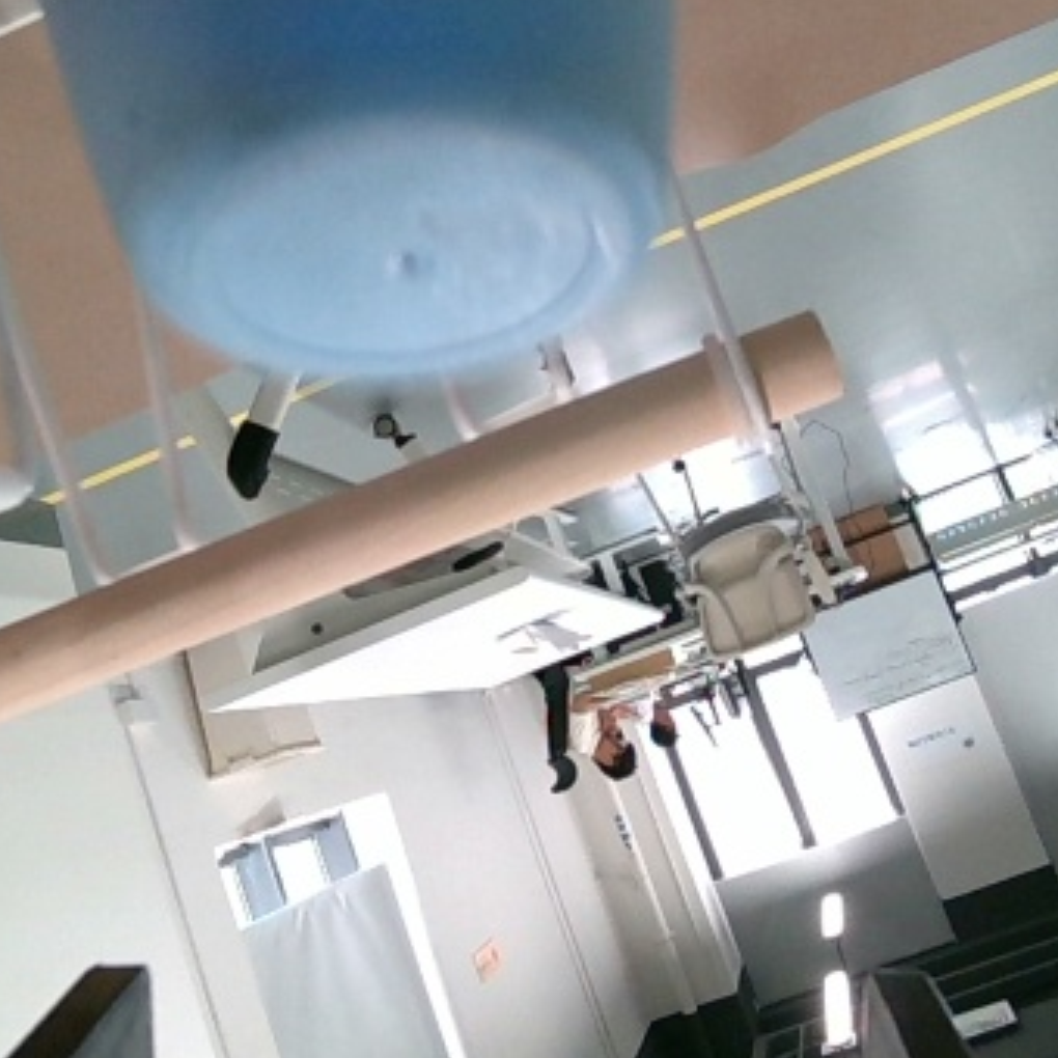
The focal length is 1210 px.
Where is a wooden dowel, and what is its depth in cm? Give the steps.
Pixel: (213, 620)
Opposite edges: (134, 573), (166, 654)
Size in the image = sqrt((166 - 134)^2 + (654 - 573)^2) = 87 px
Actual size ≈ 1.3 cm
Depth = focal length * actual size / size in the image = 1210 * 1.3 / 87 = 18.1 cm
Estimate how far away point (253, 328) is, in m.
0.146
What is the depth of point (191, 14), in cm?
12.7
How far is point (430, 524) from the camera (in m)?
0.179
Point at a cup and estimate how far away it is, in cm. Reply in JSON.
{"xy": [368, 88], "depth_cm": 12.7}
